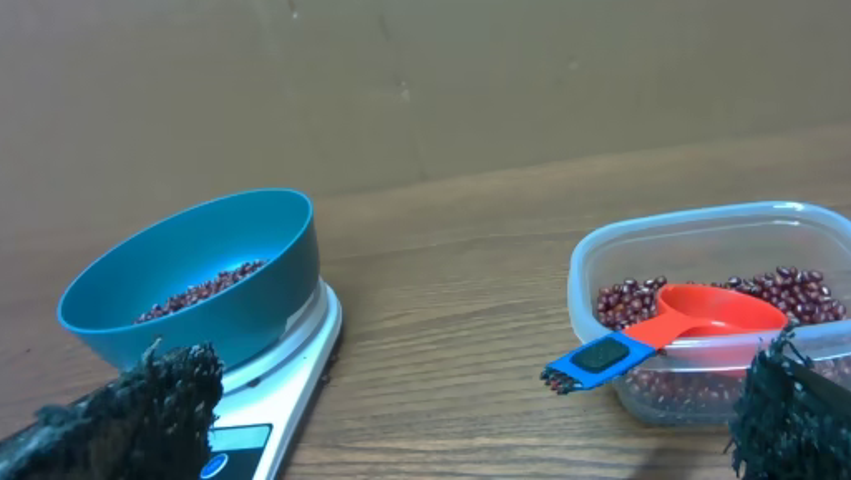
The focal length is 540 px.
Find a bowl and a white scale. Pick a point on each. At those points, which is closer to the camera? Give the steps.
Bowl: pixel (251, 225), depth ≈ 44.5 cm
White scale: pixel (269, 387), depth ≈ 34.8 cm
Depths: 34.8 < 44.5
Closer: white scale
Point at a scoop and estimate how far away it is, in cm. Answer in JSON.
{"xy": [700, 311], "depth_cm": 28.1}
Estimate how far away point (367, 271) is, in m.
0.50
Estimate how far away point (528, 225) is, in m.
0.52
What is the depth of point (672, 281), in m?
0.35
